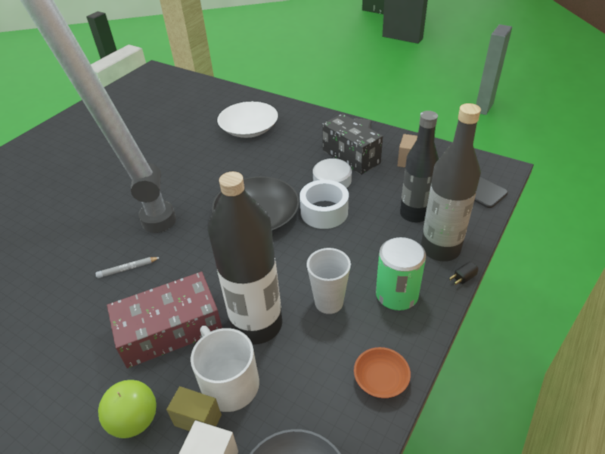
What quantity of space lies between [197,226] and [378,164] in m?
0.438

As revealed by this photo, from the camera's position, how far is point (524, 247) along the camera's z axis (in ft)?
6.397

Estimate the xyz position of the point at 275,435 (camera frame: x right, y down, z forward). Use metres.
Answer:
(-0.036, 0.283, 0.678)

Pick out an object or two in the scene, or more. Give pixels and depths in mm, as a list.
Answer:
- bottle [420, 170]: 925 mm
- block [193, 408]: 690 mm

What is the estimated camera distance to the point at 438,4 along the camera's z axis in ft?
12.486

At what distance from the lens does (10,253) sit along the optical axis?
100.1 cm

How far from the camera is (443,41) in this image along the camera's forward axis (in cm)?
332.1

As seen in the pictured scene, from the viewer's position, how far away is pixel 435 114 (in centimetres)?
87.8

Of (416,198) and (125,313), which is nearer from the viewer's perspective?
(125,313)

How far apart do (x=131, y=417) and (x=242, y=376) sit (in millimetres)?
158

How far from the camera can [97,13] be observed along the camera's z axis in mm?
2968

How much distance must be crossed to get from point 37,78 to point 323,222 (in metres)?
2.954

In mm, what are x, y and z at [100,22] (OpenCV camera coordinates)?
(-1199, -1217, 2968)

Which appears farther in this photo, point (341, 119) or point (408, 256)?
point (341, 119)

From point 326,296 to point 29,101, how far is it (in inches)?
112.86

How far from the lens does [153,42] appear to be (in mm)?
3518

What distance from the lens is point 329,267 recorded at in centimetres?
85.6

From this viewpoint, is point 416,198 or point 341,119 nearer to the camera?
point 416,198
